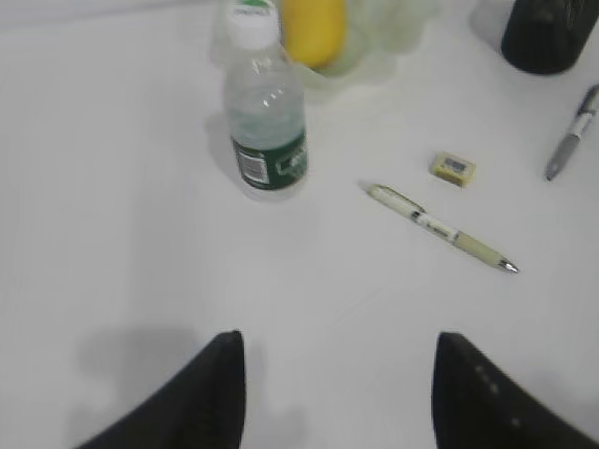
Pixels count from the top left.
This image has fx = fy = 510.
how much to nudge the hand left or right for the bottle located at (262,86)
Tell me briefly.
Looks like 4.8 centimetres to the left.
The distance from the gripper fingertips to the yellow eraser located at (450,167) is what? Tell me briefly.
35.5 centimetres away.
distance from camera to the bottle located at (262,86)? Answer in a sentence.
I'd say 34.3 centimetres.
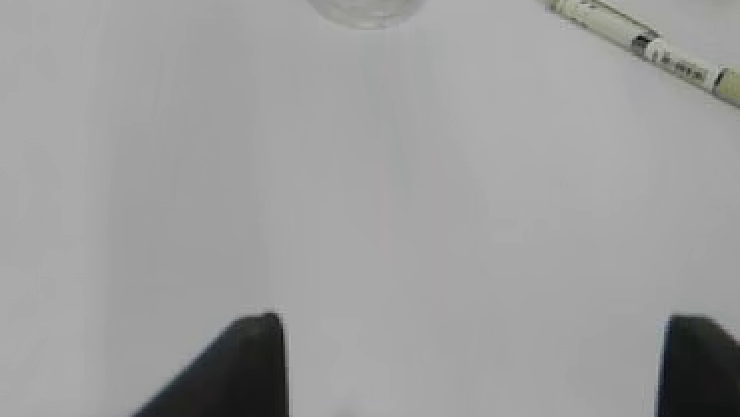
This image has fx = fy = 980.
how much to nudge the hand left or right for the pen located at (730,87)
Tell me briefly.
Looks like 11.6 centimetres to the right.
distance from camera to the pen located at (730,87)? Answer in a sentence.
I'd say 42.0 centimetres.
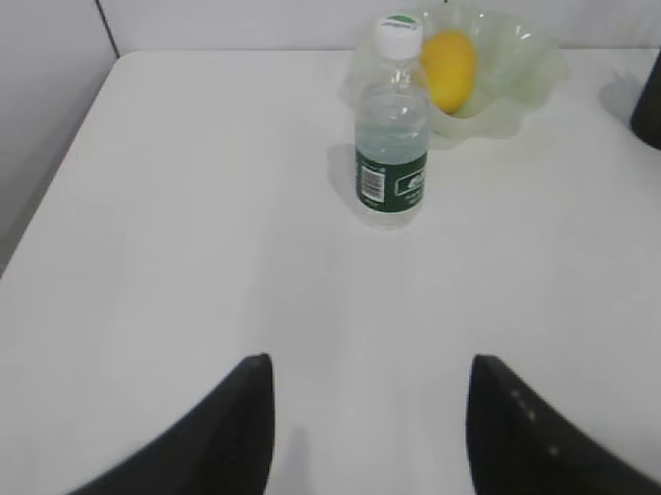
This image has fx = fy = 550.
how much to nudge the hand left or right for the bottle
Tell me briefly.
Looks like 2.1 centimetres to the right.
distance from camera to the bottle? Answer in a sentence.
I'd say 39.9 centimetres.
